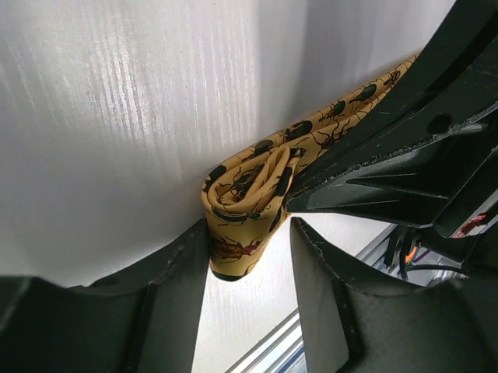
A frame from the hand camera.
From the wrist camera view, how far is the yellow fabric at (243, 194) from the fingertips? Roughly 2.2 cm
